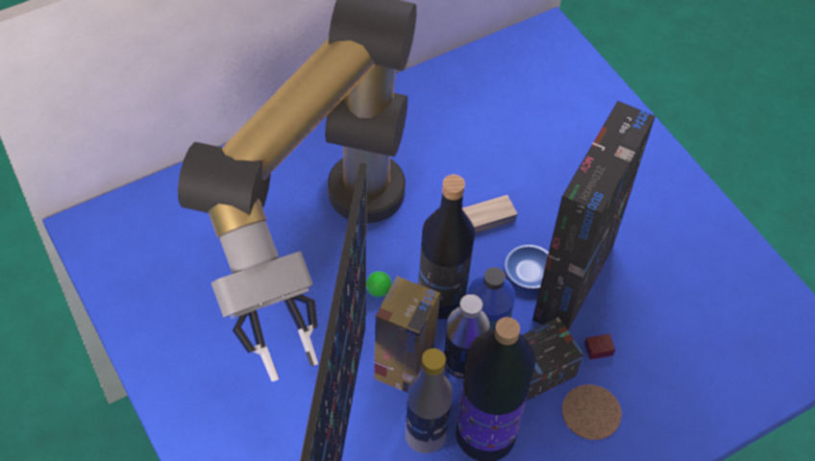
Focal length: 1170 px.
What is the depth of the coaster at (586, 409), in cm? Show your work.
True span: about 8.7 cm
Opposite edges: (564, 398), (618, 425)
Span in the image = sqrt((618 - 564)^2 + (425 - 398)^2) = 60 px
Depth = focal length * true span / span in the image = 1170 * 8.7 / 60 = 169.7 cm
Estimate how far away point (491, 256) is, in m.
1.871
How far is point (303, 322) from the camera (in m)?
1.652
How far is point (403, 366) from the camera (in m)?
1.669
